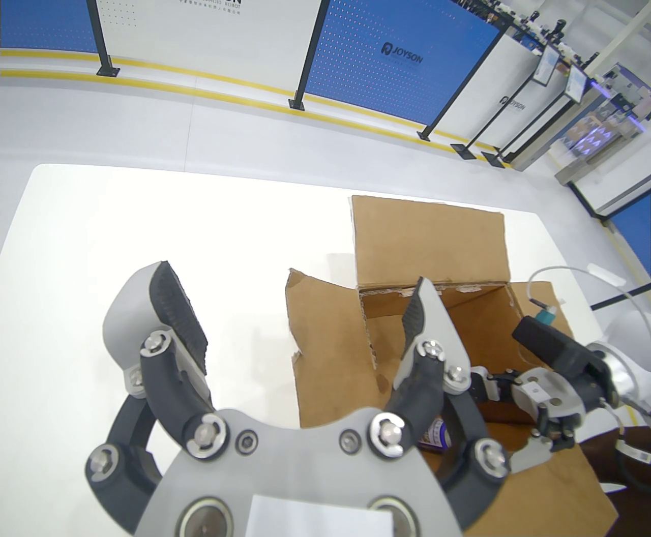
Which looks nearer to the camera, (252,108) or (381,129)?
(252,108)

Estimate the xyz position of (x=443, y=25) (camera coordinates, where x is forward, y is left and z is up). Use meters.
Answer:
(1.721, -1.051, 1.910)

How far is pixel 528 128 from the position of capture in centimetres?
264.6

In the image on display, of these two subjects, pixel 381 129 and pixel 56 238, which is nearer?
pixel 56 238

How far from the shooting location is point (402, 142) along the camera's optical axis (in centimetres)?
243.0

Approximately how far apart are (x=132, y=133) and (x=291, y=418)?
1910 mm

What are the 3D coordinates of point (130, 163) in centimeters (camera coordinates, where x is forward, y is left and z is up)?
(138.1, 104.4, 63.4)

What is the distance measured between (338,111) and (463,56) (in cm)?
115.2

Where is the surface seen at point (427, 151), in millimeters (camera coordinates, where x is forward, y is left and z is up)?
(2520, -1265, 1269)

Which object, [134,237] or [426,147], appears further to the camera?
[426,147]

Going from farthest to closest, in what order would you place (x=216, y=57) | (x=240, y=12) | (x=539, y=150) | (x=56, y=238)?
(x=539, y=150) → (x=216, y=57) → (x=240, y=12) → (x=56, y=238)

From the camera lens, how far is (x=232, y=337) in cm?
38.3

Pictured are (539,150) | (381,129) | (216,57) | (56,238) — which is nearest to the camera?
(56,238)

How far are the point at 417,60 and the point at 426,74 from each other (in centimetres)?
17.6

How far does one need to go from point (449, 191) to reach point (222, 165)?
6.754 ft

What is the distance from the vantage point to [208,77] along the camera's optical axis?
6.235ft

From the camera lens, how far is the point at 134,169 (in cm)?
45.4

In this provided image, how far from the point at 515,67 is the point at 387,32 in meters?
1.367

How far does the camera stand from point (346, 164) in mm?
1984

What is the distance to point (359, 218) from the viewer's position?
31.5cm

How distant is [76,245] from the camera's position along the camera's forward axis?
0.367 meters

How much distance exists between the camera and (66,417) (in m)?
0.277

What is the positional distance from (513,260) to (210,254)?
859 mm
